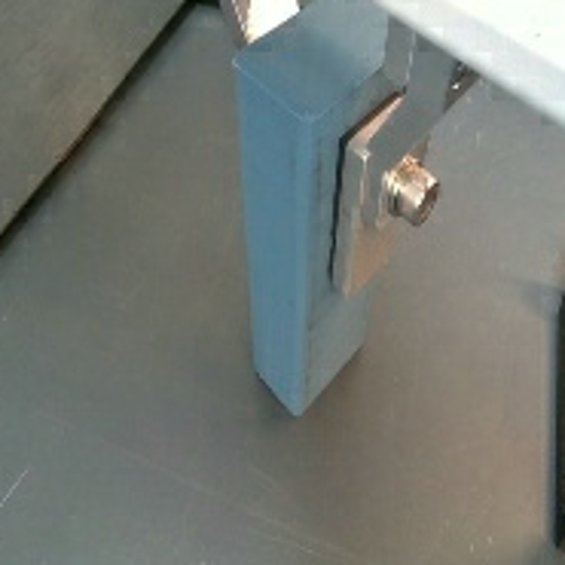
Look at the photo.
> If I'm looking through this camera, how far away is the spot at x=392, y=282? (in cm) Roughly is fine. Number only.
21
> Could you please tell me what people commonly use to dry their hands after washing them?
A towel
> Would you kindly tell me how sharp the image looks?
Slightly soft and low-resolution
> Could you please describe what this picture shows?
A blue rectangular post with a metal plate and a bolt attached to its side stands upright on a dark grey surface, with parts of other objects at the edges.
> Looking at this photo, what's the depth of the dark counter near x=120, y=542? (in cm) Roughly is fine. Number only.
16
